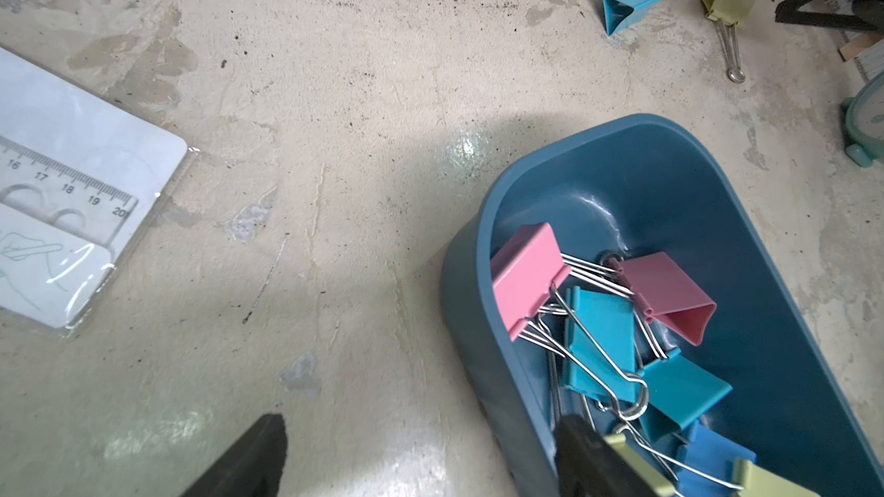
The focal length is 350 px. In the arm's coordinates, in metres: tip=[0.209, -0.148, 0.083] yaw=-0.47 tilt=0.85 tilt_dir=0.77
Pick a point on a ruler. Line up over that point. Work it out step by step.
Ruler: pixel (24, 179)
Spot straight below the gripper: (377, 403)
Gap right in the picture: about -0.137 m
Gap up in the picture: about 0.077 m
Picture right, in the arm's axes = (cos(yaw), sin(yaw)) = (cos(-0.47), sin(-0.47)) = (0.892, -0.453)
Picture up, in the arm's axes = (-sin(yaw), cos(yaw)) = (0.453, 0.892)
Move = gap right * picture right + gap up * picture up = -0.137 * (0.892, -0.453) + 0.077 * (0.453, 0.892) = (-0.087, 0.131) m
New position = tip + move = (0.209, -0.148) + (-0.087, 0.131) = (0.122, -0.017) m
Distance to move = sqrt((-0.087)^2 + 0.131^2) = 0.157 m
Lined up to begin with (within 0.02 m)? 0.157 >= 0.02, so no
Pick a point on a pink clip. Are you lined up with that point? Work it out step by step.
Pink clip: pixel (670, 298)
Spot straight below the gripper: (377, 403)
Gap right in the picture: about 0.154 m
Gap up in the picture: about 0.048 m
Picture right, in the arm's axes = (cos(yaw), sin(yaw)) = (cos(-0.47), sin(-0.47)) = (0.892, -0.453)
Picture up, in the arm's axes = (-sin(yaw), cos(yaw)) = (0.453, 0.892)
Move = gap right * picture right + gap up * picture up = 0.154 * (0.892, -0.453) + 0.048 * (0.453, 0.892) = (0.159, -0.027) m
New position = tip + move = (0.209, -0.148) + (0.159, -0.027) = (0.368, -0.175) m
Distance to move = sqrt(0.159^2 + (-0.027)^2) = 0.161 m
Lined up (within 0.02 m)? 0.161 >= 0.02, so no
